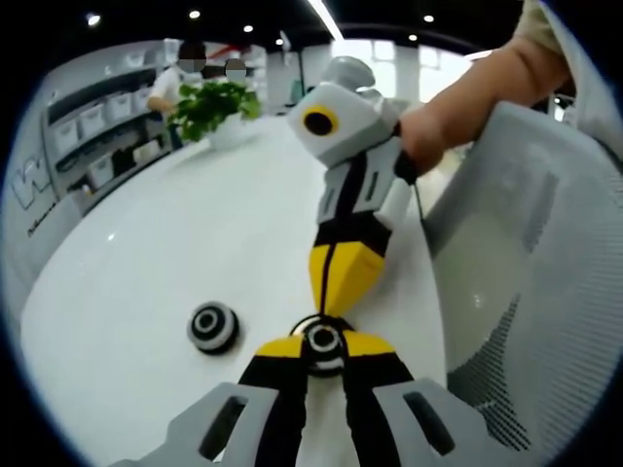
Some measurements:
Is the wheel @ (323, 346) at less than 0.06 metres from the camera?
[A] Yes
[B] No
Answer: [B] No
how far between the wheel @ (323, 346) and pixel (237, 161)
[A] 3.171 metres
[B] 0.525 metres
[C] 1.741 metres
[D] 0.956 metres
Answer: [B] 0.525 metres
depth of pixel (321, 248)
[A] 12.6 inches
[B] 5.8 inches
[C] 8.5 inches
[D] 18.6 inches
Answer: [B] 5.8 inches
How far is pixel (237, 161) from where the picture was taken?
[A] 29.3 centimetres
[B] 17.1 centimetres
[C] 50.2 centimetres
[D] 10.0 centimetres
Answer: [C] 50.2 centimetres
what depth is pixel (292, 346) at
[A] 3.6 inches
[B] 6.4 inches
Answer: [A] 3.6 inches
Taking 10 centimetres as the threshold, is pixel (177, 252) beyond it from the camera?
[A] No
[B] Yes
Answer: [B] Yes
